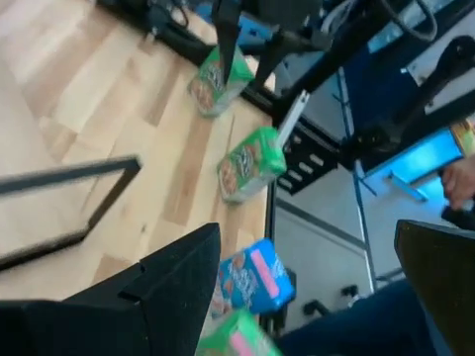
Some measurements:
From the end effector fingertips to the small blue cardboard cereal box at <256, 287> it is 11 inches.
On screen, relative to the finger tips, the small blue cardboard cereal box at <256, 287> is lower.
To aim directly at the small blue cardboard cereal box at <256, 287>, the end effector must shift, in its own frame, down.
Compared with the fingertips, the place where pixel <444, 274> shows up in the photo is lower.
